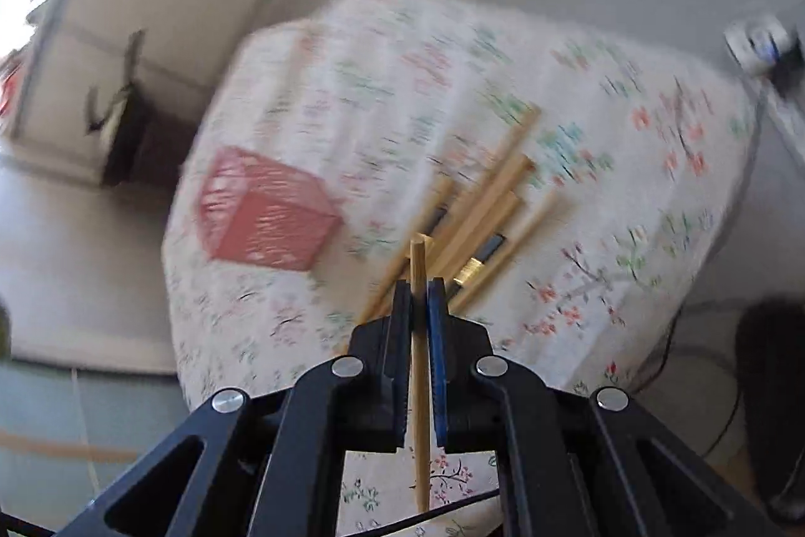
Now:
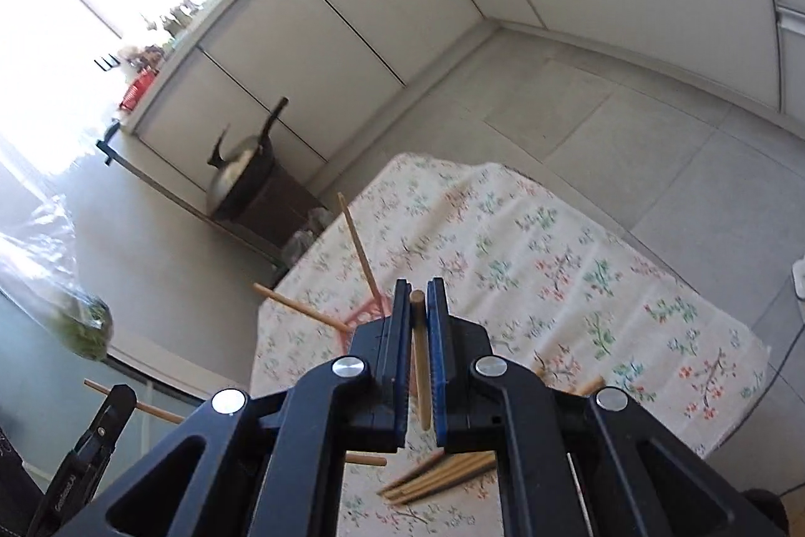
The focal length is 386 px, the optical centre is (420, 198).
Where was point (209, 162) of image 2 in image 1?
[87, 131]
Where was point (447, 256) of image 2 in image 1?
[311, 99]
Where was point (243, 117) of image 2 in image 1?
[107, 74]
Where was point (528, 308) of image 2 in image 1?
[408, 111]
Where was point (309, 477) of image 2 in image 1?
on the gripper
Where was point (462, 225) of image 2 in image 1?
[322, 62]
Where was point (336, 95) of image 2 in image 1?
[197, 20]
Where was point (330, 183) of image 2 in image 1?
hidden
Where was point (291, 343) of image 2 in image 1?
[190, 270]
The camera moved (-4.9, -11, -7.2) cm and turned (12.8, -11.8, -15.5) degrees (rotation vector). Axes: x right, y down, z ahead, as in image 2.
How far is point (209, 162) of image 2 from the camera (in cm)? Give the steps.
In image 1: (87, 131)
Lens distortion: too large to triangulate
Estimated depth ≈ 109.0 cm
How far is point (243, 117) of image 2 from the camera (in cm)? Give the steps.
In image 1: (107, 74)
Lens distortion: too large to triangulate
Estimated depth ≈ 122.1 cm
